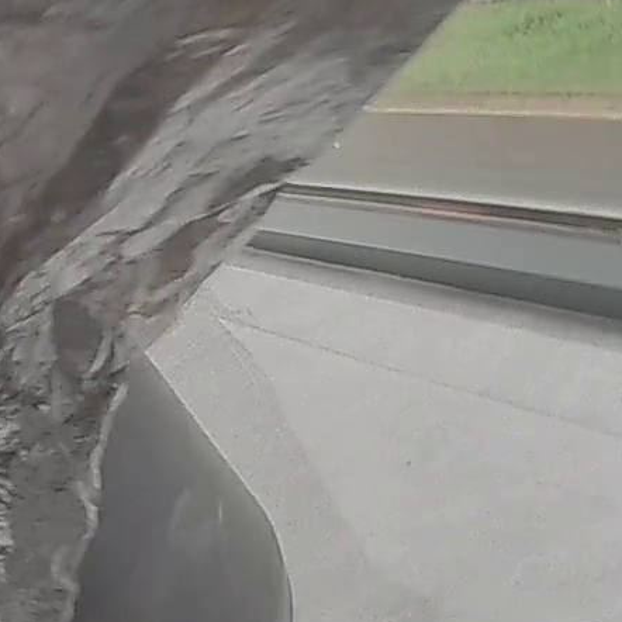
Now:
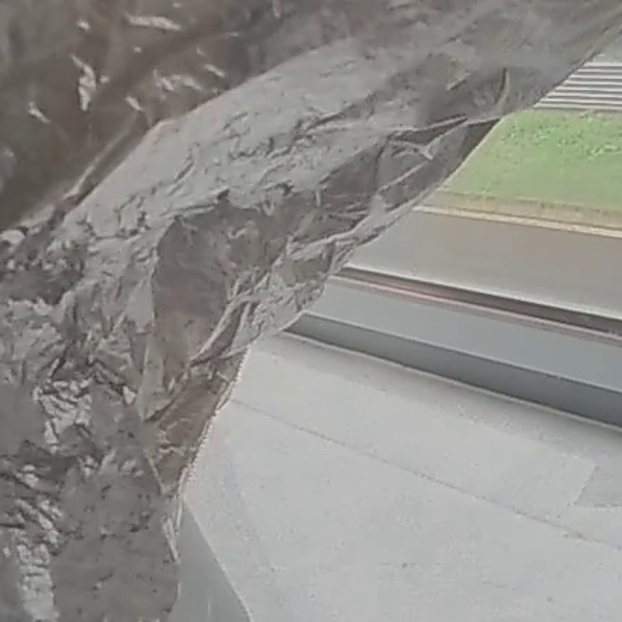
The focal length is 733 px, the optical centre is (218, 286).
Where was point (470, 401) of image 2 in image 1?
[467, 304]
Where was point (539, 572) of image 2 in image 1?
[532, 459]
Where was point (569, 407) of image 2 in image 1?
[558, 302]
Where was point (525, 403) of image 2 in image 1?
[518, 301]
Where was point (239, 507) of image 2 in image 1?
[260, 421]
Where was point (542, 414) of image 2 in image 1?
[534, 310]
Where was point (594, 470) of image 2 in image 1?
[582, 360]
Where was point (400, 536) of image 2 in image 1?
[405, 435]
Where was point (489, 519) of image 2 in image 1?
[485, 413]
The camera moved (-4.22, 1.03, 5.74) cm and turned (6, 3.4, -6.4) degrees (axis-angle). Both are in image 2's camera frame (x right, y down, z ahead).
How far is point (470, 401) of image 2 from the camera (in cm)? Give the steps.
Match in image 1: (467, 304)
Lens distortion: too large to triangulate
Depth by eye ≈ 72.9 cm
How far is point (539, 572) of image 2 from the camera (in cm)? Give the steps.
Match in image 1: (532, 459)
Lens distortion: too large to triangulate
Depth by eye ≈ 54.5 cm
